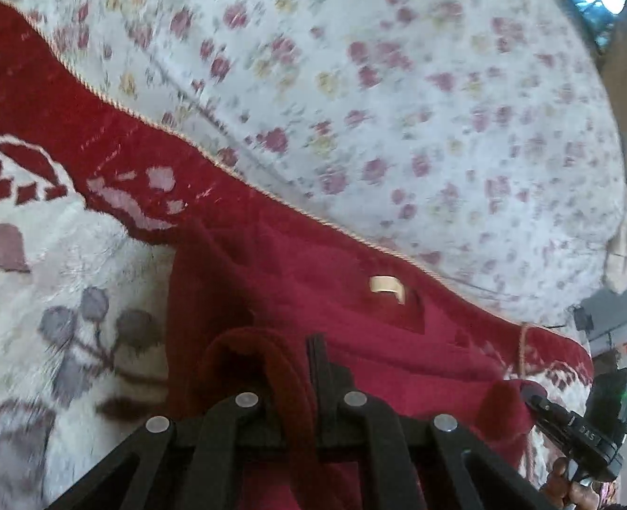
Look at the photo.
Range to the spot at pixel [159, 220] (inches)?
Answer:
Around 7.4 inches.
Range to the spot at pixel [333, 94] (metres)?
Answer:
It's about 0.258 metres away.
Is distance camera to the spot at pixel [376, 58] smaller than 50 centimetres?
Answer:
Yes.
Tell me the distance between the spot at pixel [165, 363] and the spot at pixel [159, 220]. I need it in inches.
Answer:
Close to 4.1 inches.
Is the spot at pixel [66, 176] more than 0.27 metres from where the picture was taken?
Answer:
No.
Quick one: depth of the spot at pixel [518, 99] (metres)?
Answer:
About 0.286 metres.
